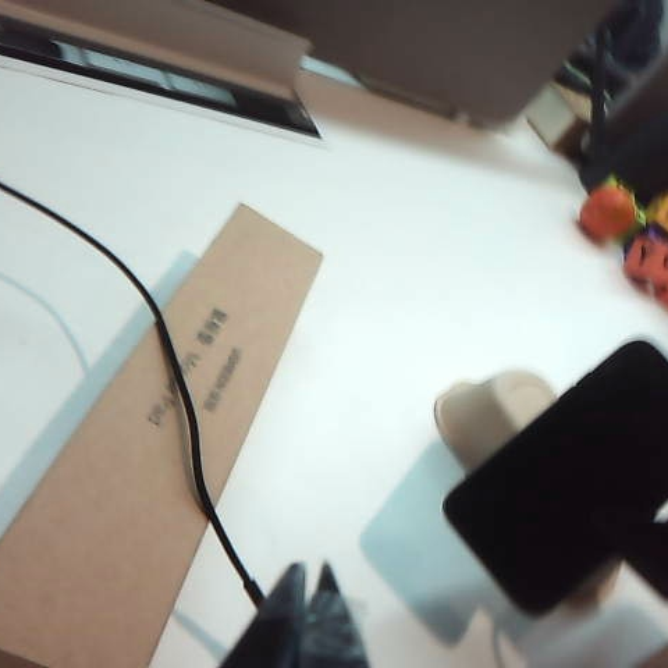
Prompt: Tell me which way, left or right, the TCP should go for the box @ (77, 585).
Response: Left

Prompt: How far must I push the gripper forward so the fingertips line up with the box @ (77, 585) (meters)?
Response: 0.089m

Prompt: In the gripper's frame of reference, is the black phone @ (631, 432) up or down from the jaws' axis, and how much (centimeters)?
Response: Down 14.1cm

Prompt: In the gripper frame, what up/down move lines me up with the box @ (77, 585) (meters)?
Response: Down 0.107m

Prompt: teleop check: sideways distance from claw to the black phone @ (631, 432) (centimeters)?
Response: Right 15.2cm

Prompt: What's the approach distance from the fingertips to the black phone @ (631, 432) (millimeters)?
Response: 222mm

